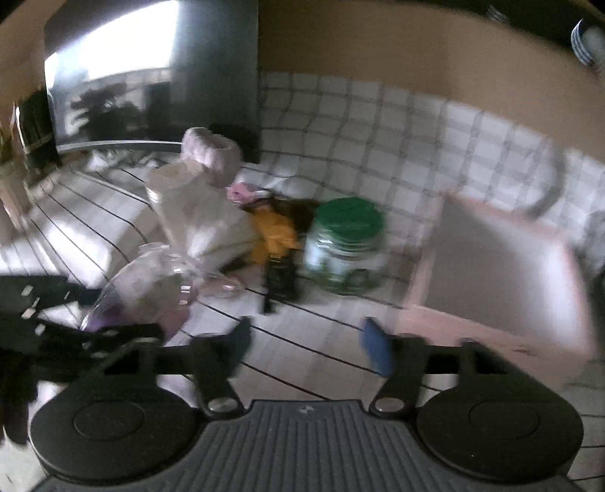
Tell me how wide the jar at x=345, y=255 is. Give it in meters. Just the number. 0.079
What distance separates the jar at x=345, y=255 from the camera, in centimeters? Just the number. 25.0
